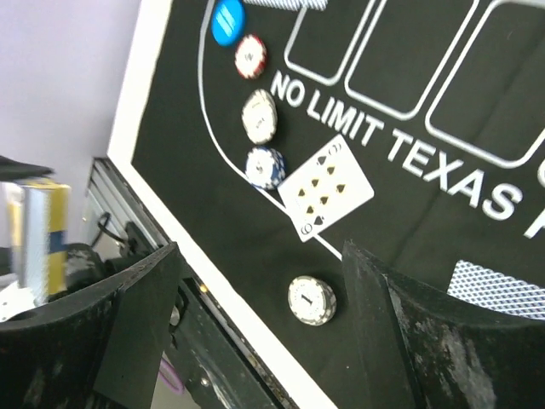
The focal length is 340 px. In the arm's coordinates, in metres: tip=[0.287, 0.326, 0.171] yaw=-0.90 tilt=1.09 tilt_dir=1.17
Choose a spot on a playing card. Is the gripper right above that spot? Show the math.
Playing card: pixel (329, 185)
Going straight down, the gripper lands at: (398, 233)
Error right in the picture ≈ -0.062 m
Error up in the picture ≈ 0.041 m
Picture right, in the arm's axes = (cos(yaw), sin(yaw)) = (cos(-0.90), sin(-0.90)) = (0.622, -0.783)
Picture up, in the arm's axes = (-sin(yaw), cos(yaw)) = (0.783, 0.622)
Move = error right × picture right + error up × picture up = -0.062 × (0.622, -0.783) + 0.041 × (0.783, 0.622) = (-0.006, 0.074) m
Goal = tip + move = (0.287, 0.326) + (-0.006, 0.074) = (0.281, 0.400) m
Length of the move = √((-0.006)² + 0.074²) = 0.074 m
Lined up (within 0.02 m)? 0.074 ≥ 0.02, so no
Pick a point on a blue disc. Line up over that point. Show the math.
Blue disc: pixel (230, 16)
Going straight down, the gripper lands at: (398, 233)
Error right in the picture ≈ -0.181 m
Error up in the picture ≈ 0.241 m
Picture right, in the arm's axes = (cos(yaw), sin(yaw)) = (cos(-0.90), sin(-0.90)) = (0.622, -0.783)
Picture up, in the arm's axes = (-sin(yaw), cos(yaw)) = (0.783, 0.622)
Move = error right × picture right + error up × picture up = -0.181 × (0.622, -0.783) + 0.241 × (0.783, 0.622) = (0.076, 0.292) m
Goal = tip + move = (0.287, 0.326) + (0.076, 0.292) = (0.363, 0.618) m
Length of the move = √(0.076² + 0.292²) = 0.302 m
Lined up already (within 0.02 m)? 0.302 ≥ 0.02, so no
